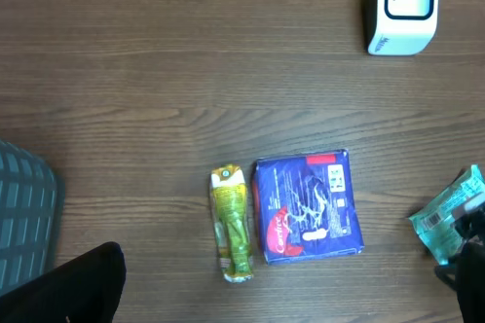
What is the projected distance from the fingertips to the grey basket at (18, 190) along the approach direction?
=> 19.0 centimeters
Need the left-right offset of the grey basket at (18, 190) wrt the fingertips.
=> left by 26.6 centimeters
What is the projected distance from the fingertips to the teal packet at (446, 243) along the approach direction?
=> 22.9 centimeters
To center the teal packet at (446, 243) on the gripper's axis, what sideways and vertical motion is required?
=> right by 20.1 centimeters; down by 20.6 centimeters
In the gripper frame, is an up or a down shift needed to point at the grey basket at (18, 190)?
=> down
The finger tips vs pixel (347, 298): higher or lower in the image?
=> higher
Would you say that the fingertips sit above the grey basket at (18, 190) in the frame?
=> no
